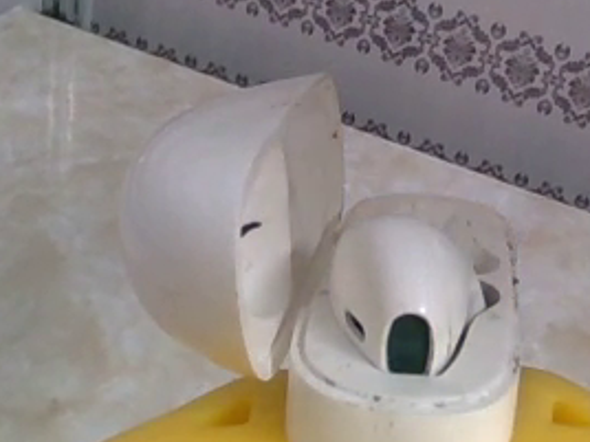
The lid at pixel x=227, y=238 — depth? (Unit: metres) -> Roughly 0.071 metres from the viewpoint.
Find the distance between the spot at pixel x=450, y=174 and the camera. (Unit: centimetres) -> 72.7 centimetres from the camera.
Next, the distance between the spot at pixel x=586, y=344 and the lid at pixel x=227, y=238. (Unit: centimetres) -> The distance is about 54.7 centimetres.
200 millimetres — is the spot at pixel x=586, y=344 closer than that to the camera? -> No.
